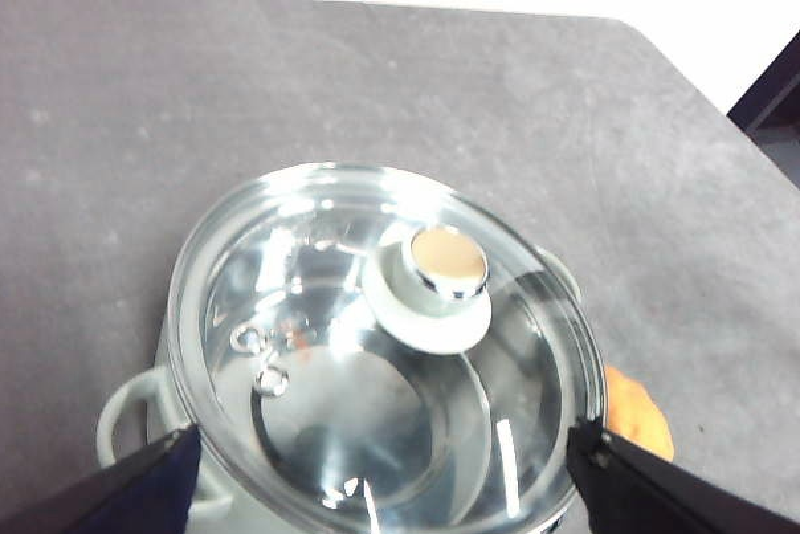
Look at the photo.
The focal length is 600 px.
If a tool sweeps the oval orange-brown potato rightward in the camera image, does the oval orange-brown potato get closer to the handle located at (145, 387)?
no
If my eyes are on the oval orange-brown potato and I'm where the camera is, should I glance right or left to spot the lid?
left
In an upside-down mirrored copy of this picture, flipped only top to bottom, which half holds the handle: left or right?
left
